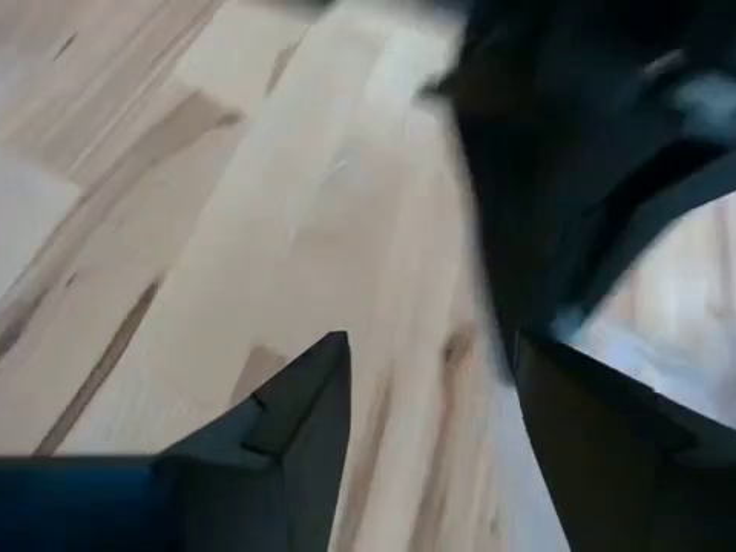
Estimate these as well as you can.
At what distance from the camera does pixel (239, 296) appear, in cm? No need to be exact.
About 22 cm
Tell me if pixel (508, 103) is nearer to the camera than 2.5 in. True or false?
False
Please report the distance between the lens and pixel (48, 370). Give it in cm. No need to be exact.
About 18 cm
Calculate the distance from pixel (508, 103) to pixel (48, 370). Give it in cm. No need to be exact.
About 17 cm
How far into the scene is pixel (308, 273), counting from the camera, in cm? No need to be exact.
About 24 cm
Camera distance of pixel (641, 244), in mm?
About 121 mm
